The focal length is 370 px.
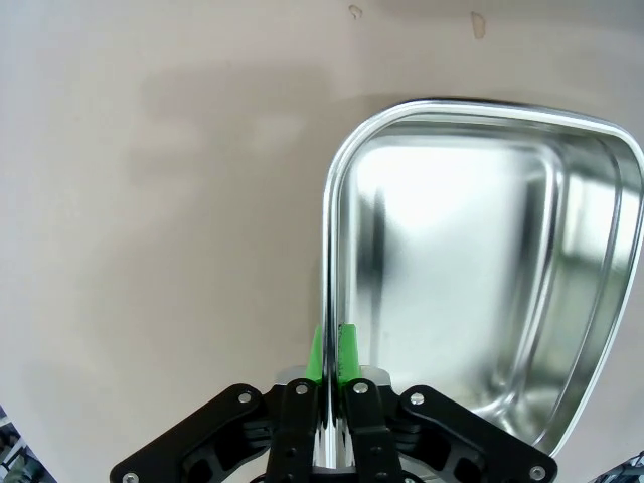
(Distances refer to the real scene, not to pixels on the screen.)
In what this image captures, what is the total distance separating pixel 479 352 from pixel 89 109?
0.229 metres

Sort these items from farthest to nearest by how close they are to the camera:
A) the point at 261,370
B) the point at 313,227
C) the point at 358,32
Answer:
the point at 261,370 > the point at 313,227 > the point at 358,32

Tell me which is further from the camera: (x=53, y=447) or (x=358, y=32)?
(x=53, y=447)

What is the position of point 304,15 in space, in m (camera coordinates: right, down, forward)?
(-0.007, -0.093, 0.127)

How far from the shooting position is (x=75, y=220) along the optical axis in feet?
0.502

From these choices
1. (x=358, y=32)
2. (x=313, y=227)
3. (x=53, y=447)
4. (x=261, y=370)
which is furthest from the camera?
(x=53, y=447)

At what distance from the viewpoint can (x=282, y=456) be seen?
0.258 feet

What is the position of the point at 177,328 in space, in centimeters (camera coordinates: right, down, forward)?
(-7.4, 4.2, 17.4)

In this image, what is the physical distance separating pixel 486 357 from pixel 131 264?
7.48 inches

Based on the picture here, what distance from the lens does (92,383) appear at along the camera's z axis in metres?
0.188

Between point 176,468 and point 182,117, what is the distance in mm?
130

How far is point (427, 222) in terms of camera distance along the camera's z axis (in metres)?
0.151

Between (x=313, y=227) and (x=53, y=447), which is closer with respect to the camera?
(x=313, y=227)

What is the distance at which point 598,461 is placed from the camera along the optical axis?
0.247 meters

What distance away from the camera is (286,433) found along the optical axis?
8.7cm

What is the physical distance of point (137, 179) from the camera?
0.484ft

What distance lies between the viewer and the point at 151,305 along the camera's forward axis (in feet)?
0.555

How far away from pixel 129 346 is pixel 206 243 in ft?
0.267

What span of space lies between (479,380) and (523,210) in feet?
0.321

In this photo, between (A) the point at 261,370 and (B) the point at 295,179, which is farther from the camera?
(A) the point at 261,370

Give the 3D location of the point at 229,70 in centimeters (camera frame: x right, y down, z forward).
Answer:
(-3.7, -7.2, 13.4)

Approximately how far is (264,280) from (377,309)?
2.11 inches

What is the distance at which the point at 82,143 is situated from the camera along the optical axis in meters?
0.140
